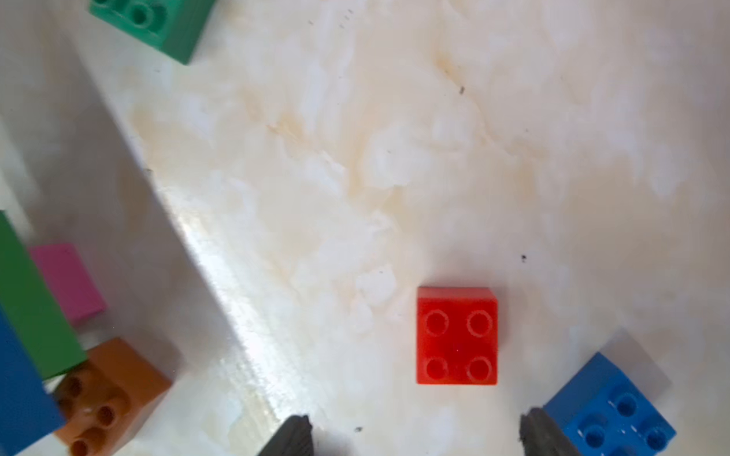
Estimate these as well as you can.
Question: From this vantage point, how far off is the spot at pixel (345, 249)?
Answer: The spot at pixel (345, 249) appears at a camera distance of 0.174 meters.

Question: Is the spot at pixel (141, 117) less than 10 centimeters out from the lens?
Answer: no

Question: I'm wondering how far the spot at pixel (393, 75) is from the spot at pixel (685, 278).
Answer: The estimated distance from the spot at pixel (393, 75) to the spot at pixel (685, 278) is 0.153 meters.

